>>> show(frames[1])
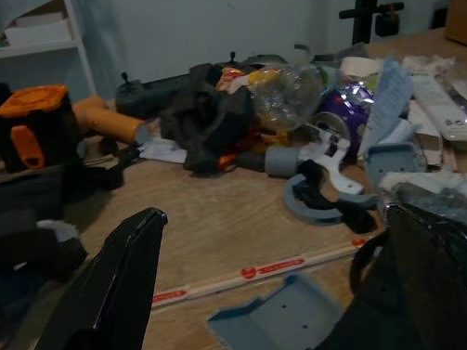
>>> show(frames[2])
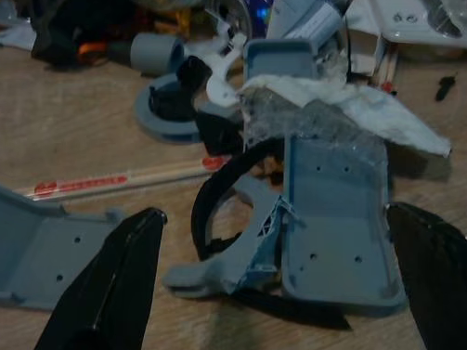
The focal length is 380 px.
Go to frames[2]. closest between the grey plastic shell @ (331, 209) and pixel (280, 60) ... the grey plastic shell @ (331, 209)
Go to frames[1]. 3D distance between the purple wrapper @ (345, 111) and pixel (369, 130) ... 35 mm
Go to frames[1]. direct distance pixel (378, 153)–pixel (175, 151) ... 225 mm
